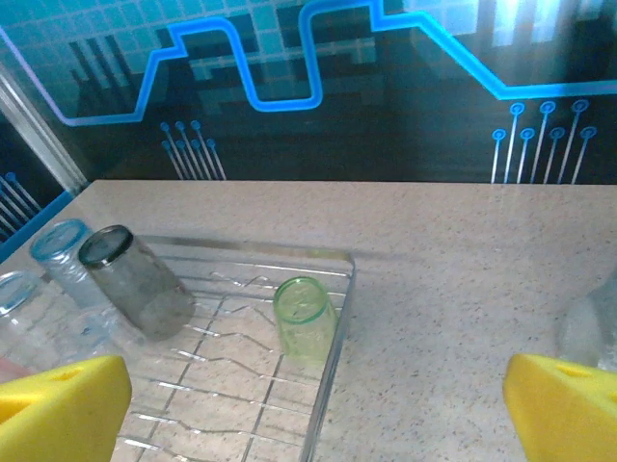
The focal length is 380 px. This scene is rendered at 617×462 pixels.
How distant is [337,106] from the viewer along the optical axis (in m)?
0.593

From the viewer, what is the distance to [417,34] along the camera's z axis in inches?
19.29

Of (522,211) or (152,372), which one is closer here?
(152,372)

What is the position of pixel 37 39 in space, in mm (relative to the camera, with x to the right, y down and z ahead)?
(-499, -358, 684)

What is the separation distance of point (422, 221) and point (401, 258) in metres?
0.081

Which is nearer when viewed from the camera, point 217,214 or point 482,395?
point 482,395

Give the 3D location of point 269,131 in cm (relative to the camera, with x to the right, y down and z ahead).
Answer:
(-7.1, -18.3, 66.5)

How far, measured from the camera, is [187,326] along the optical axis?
0.503 m

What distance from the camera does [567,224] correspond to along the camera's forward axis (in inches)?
20.00

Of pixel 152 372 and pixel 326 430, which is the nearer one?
pixel 326 430

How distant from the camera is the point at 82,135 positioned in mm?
822

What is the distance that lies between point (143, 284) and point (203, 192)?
36.3 cm

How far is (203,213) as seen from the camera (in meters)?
0.706

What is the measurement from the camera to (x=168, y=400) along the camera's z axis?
43.8 centimetres

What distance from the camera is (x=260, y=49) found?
568 millimetres

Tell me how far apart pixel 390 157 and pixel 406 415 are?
40.1 cm

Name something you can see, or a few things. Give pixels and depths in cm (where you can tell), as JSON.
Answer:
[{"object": "clear cup", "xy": [593, 327]}, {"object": "green cup", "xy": [304, 316], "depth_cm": 36.4}]

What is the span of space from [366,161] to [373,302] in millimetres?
268
